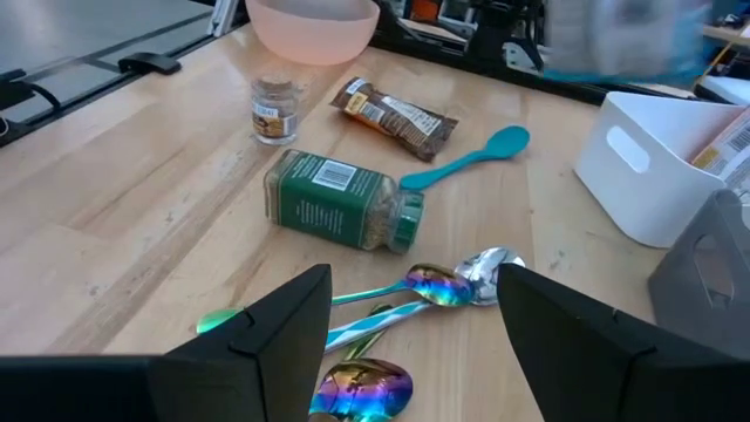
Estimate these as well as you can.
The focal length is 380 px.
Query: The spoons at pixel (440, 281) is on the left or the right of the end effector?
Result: The spoons at pixel (440, 281) lies to the gripper's right.
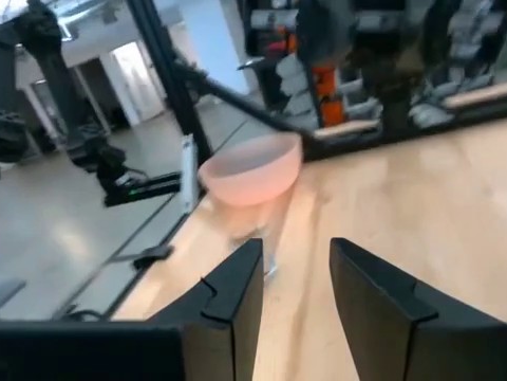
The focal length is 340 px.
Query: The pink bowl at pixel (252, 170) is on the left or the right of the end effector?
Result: The pink bowl at pixel (252, 170) lies to the gripper's left.
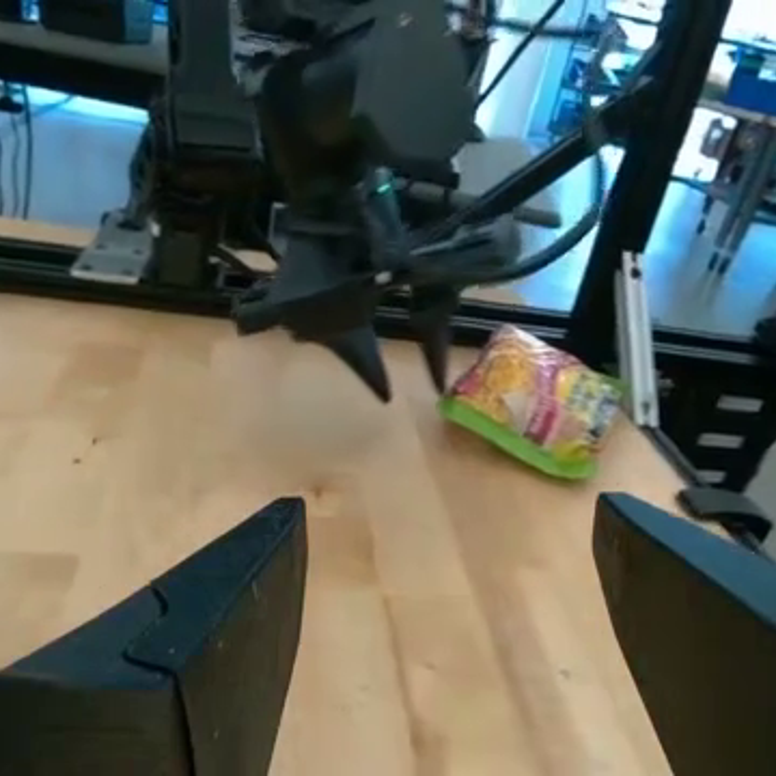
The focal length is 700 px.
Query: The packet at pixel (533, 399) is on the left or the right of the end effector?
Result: The packet at pixel (533, 399) lies to the gripper's right.
